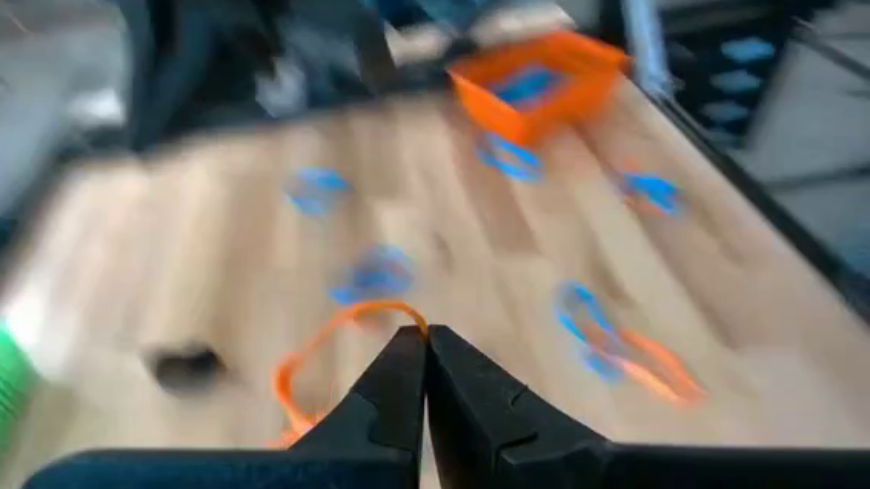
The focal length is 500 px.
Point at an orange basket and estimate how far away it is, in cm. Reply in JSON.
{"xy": [587, 65], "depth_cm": 54.8}
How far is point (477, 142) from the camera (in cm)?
54.4
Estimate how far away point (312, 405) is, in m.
0.36
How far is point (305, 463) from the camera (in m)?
0.04
